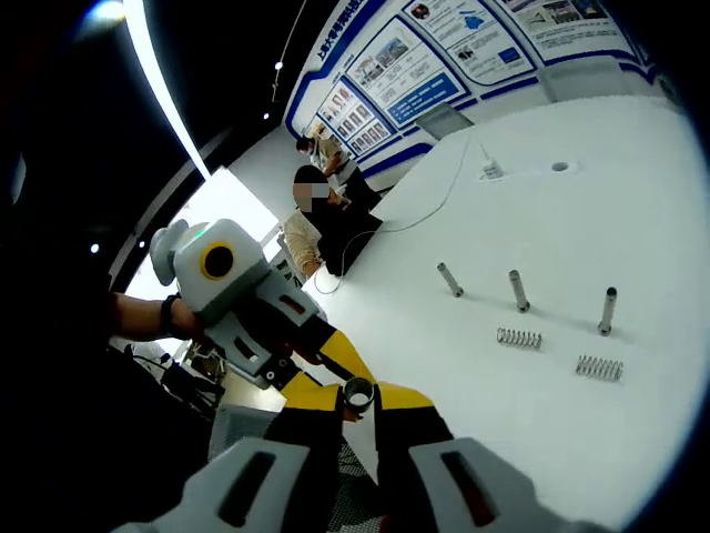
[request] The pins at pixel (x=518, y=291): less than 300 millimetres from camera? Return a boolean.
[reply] True
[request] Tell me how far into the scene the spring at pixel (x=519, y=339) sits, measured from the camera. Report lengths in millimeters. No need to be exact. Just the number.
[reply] 200
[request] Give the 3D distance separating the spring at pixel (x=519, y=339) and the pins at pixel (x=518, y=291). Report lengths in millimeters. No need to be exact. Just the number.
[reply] 52
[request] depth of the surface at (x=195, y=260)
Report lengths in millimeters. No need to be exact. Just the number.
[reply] 125
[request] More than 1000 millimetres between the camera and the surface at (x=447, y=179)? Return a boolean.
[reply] False
